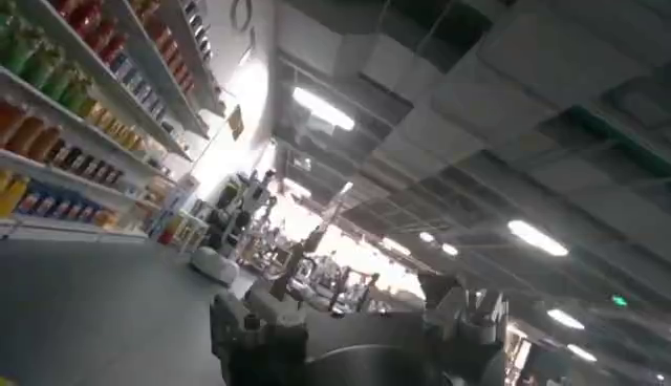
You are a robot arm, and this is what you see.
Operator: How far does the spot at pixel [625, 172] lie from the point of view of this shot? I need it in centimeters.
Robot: 361.0 cm
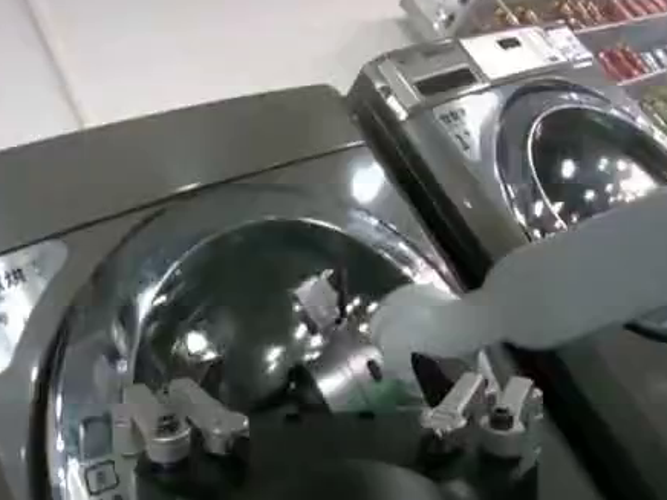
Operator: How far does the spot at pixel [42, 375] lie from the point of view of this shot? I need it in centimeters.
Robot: 48.5 cm
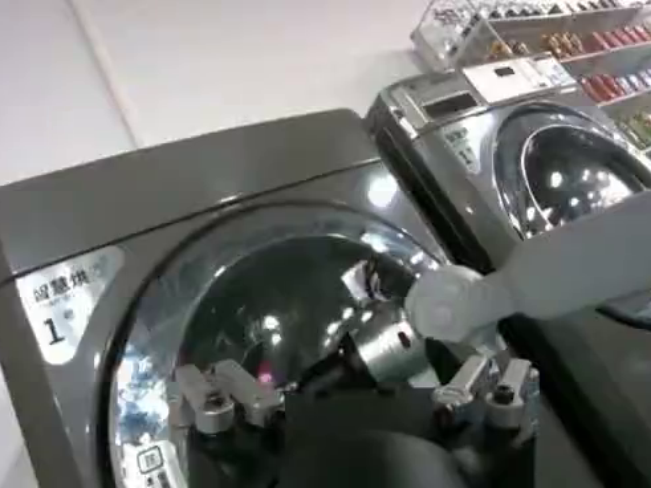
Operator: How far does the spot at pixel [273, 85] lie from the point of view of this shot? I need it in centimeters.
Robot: 174.7 cm
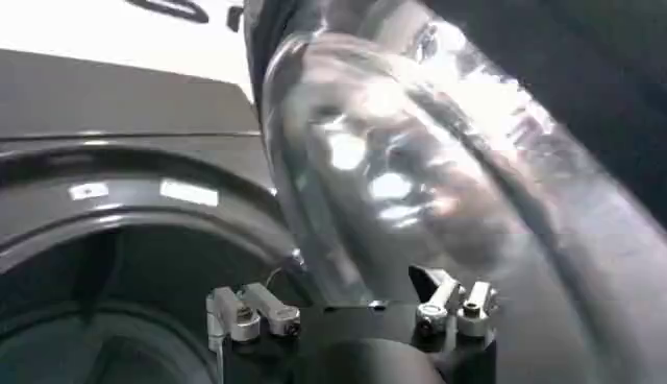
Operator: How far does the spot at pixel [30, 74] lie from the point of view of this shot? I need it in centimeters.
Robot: 41.3 cm
